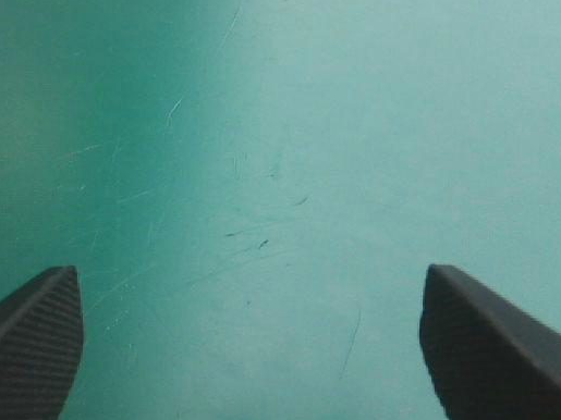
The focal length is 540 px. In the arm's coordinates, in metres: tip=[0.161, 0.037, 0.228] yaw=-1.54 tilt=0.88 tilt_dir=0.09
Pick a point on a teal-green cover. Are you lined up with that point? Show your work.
Teal-green cover: at (243, 88)
Going straight down, the gripper lands at: (261, 389)
Gap right in the image ≈ -0.011 m
Gap up in the image ≈ 0.175 m
Image right, in the arm's axes = (cos(yaw), sin(yaw)) = (cos(-1.54), sin(-1.54)) = (0.031, -1.000)
Image up, in the arm's axes = (-sin(yaw), cos(yaw)) = (1.000, 0.031)
Move = gap right × image right + gap up × image up = -0.011 × (0.031, -1.000) + 0.175 × (1.000, 0.031) = (0.175, 0.016) m
New position = tip + move = (0.161, 0.037) + (0.175, 0.016) = (0.336, 0.053) m
Length of the move = √(0.175² + 0.016²) = 0.176 m
Lined up (within 0.02 m)? 0.176 ≥ 0.02, so no
